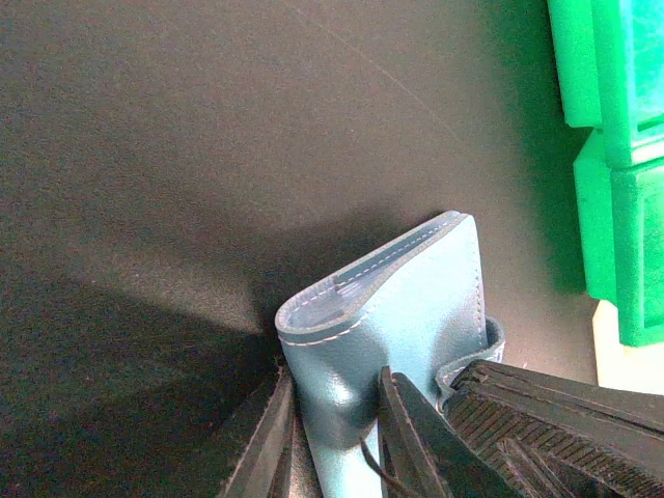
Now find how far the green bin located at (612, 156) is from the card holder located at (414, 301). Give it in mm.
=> 133 millimeters
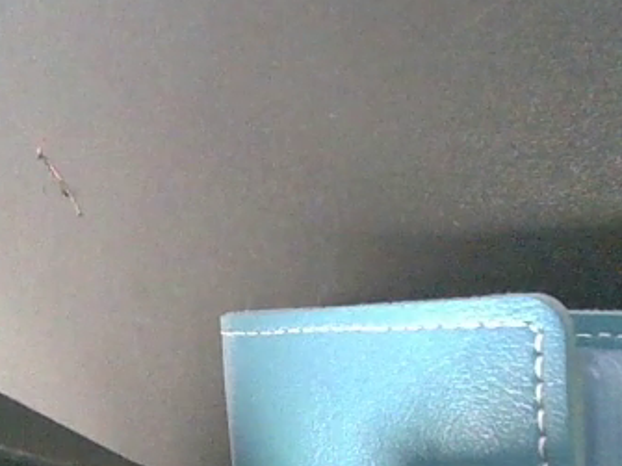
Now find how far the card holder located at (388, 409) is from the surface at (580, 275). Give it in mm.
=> 30 millimeters
